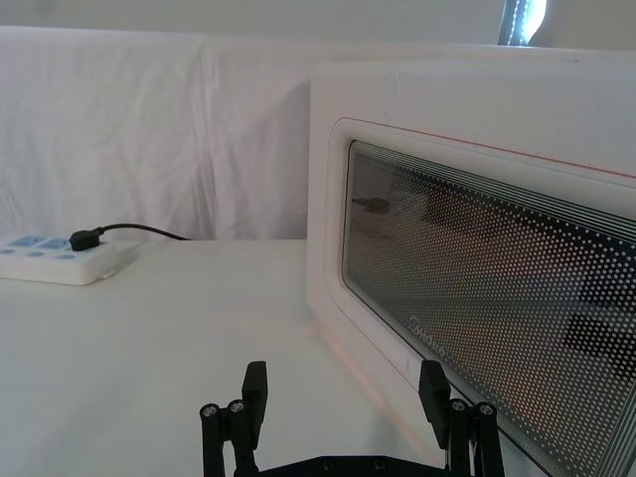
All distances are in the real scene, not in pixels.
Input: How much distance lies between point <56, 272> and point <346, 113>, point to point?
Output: 39.6 cm
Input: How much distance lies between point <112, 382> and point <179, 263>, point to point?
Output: 23.0 cm
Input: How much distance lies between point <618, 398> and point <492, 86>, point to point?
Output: 14.8 cm
